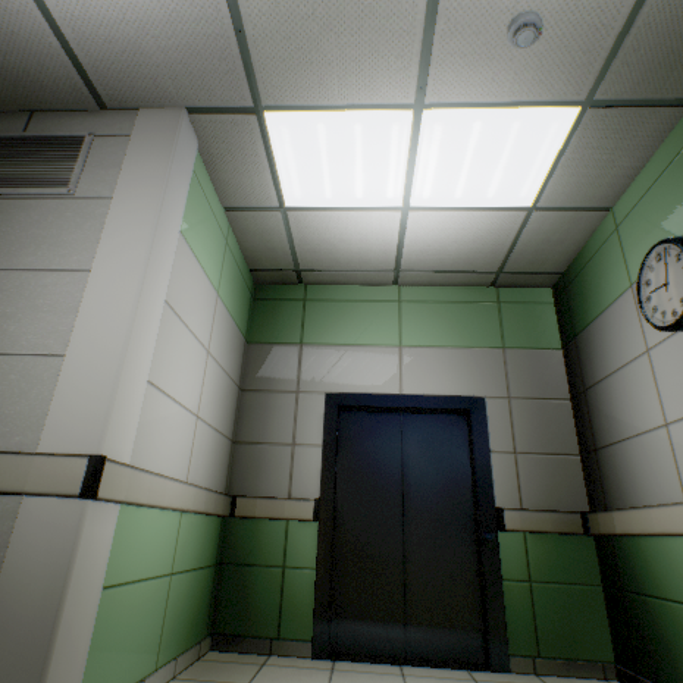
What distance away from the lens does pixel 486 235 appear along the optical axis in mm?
4069

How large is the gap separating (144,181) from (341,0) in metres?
1.44

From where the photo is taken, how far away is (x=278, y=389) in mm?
4596

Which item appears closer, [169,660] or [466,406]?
[169,660]

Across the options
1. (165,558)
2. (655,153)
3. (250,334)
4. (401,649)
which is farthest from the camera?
(250,334)

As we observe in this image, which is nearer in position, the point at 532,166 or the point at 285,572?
the point at 532,166

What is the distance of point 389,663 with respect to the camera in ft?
12.3

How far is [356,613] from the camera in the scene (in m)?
3.99

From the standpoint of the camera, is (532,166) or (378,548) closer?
(532,166)

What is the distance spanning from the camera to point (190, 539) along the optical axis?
335 centimetres

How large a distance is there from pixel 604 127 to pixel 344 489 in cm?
344

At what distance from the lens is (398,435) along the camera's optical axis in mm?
4500

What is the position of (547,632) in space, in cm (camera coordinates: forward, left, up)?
(381, -158, -223)

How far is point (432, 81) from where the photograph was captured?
2.66 meters

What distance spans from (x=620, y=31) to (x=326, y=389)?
3406 millimetres

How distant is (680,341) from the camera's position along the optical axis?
2.91 meters

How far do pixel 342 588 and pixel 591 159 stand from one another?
3814mm

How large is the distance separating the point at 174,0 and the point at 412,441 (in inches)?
148

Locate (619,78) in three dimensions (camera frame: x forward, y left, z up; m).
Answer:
(2.62, -1.56, 1.49)

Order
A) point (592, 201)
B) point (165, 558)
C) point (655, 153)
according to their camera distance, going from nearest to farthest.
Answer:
1. point (165, 558)
2. point (655, 153)
3. point (592, 201)

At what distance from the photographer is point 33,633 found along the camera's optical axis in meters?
1.85

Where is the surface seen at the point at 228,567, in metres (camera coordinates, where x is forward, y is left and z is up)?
(4.04, 0.96, -1.89)

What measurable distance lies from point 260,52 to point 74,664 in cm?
305
